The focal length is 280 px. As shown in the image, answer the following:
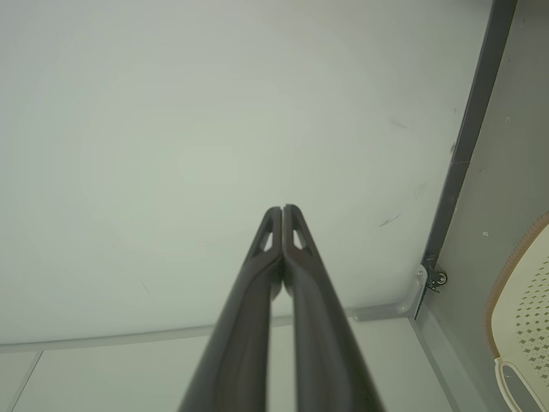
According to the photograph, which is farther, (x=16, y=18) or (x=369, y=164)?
(x=369, y=164)

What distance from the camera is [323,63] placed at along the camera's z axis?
0.486m

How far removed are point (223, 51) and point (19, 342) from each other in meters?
1.090

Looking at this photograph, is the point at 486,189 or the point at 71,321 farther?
the point at 71,321

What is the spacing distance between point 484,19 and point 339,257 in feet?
1.893

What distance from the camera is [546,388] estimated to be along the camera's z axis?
0.378 meters

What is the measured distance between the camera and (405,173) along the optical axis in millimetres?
633

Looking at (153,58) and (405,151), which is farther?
(405,151)

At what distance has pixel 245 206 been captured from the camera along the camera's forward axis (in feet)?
2.123

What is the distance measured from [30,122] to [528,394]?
90.3 centimetres

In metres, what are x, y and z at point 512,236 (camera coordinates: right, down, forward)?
(0.452, 0.058, 0.536)

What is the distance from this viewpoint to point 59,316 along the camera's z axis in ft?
2.634

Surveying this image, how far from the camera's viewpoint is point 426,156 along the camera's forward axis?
612 millimetres

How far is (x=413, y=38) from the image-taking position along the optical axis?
474 mm

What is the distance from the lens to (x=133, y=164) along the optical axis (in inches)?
22.08

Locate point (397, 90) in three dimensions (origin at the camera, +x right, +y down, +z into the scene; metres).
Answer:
(0.229, -0.214, 0.524)

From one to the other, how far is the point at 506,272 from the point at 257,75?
486 mm

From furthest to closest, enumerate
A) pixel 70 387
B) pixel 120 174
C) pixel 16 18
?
pixel 70 387, pixel 120 174, pixel 16 18

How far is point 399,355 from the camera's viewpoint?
2.549ft

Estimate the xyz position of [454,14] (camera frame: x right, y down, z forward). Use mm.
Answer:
(297, -316, 457)

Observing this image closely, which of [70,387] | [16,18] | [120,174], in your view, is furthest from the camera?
[70,387]

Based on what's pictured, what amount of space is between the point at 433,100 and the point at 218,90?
40.6cm

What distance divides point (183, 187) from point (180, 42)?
27.8cm
